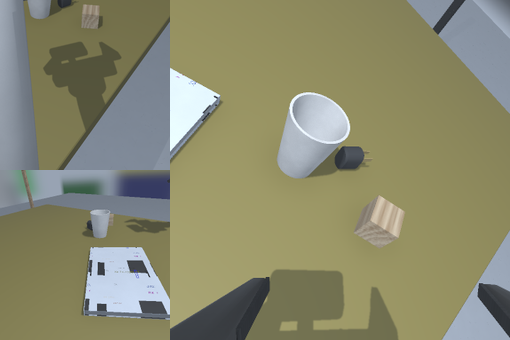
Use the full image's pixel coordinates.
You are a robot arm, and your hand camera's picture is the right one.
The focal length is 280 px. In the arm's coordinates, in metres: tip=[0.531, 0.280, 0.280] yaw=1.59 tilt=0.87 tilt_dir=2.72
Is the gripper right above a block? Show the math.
Block: pixel (379, 222)
Spot straight below the gripper: (264, 327)
Error right in the image: about 0.108 m
Error up in the image: about 0.117 m
Image right, in the arm's axes = (cos(yaw), sin(yaw)) = (cos(1.59), sin(1.59)) = (-0.019, 1.000)
Image up, in the arm's axes = (-sin(yaw), cos(yaw)) = (-1.000, -0.019)
Move = error right * image right + error up * image up = 0.108 * (-0.019, 1.000) + 0.117 * (-1.000, -0.019) = (-0.119, 0.106) m
Goal = tip + move = (0.531, 0.280) + (-0.119, 0.106) = (0.412, 0.386) m
Length of the move = sqrt((-0.119)^2 + 0.106^2) = 0.159 m
Lined up (within 0.02 m)? 0.159 >= 0.02, so no
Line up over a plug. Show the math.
Plug: pixel (350, 157)
Spot straight below the gripper: (264, 327)
Error right in the image: about 0.073 m
Error up in the image: about 0.207 m
Image right, in the arm's axes = (cos(yaw), sin(yaw)) = (cos(1.59), sin(1.59)) = (-0.019, 1.000)
Image up, in the arm's axes = (-sin(yaw), cos(yaw)) = (-1.000, -0.019)
Move = error right * image right + error up * image up = 0.073 * (-0.019, 1.000) + 0.207 * (-1.000, -0.019) = (-0.208, 0.069) m
Goal = tip + move = (0.531, 0.280) + (-0.208, 0.069) = (0.323, 0.349) m
Length of the move = sqrt((-0.208)^2 + 0.069^2) = 0.219 m
Lined up to begin with (within 0.02 m)? 0.219 >= 0.02, so no
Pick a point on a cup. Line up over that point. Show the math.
Cup: pixel (316, 123)
Spot straight below the gripper: (264, 327)
Error right in the image: about 0.015 m
Error up in the image: about 0.224 m
Image right, in the arm's axes = (cos(yaw), sin(yaw)) = (cos(1.59), sin(1.59)) = (-0.019, 1.000)
Image up, in the arm's axes = (-sin(yaw), cos(yaw)) = (-1.000, -0.019)
Move = error right * image right + error up * image up = 0.015 * (-0.019, 1.000) + 0.224 * (-1.000, -0.019) = (-0.224, 0.011) m
Goal = tip + move = (0.531, 0.280) + (-0.224, 0.011) = (0.307, 0.291) m
Length of the move = sqrt((-0.224)^2 + 0.011^2) = 0.224 m
Lined up to begin with (within 0.02 m)? 0.224 >= 0.02, so no
